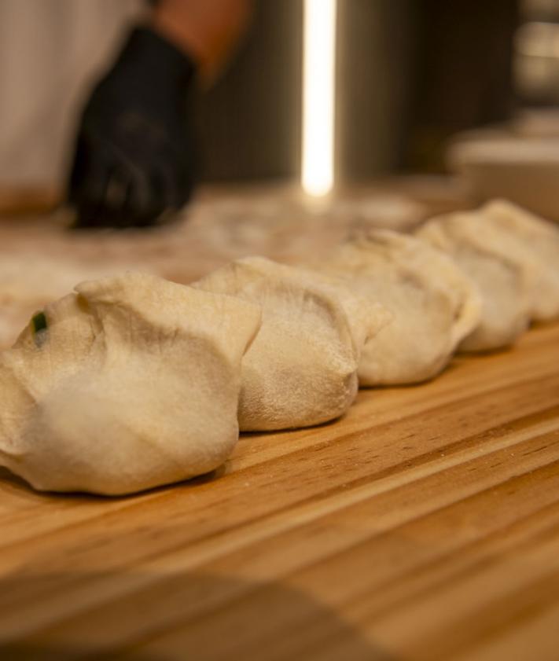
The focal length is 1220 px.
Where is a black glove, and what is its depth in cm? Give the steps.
Pixel: (135, 139)
Opposite edges: (115, 225), (160, 37)
Size in pixels = √((160 − 115)² + (225 − 37)²) = 193 px
True size ≈ 15.0 cm
Depth = focal length × true size / size in pixels = 1220 × 15.0 / 193 = 94.8 cm
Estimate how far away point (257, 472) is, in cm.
55.0
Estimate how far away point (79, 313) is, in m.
0.555
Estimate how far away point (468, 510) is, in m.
0.526
